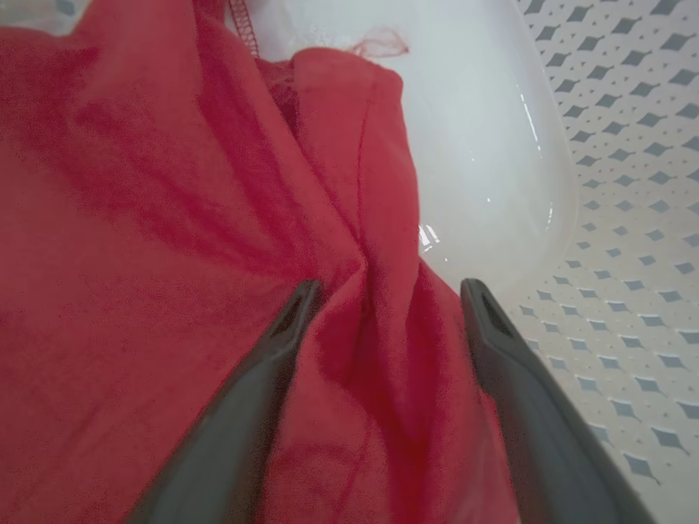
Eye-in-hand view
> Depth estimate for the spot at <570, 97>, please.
About 16 centimetres
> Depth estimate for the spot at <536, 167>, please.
About 18 centimetres
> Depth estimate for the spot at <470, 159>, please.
About 19 centimetres
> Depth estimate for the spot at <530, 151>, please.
About 18 centimetres
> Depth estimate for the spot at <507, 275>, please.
About 17 centimetres
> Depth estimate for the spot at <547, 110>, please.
About 17 centimetres
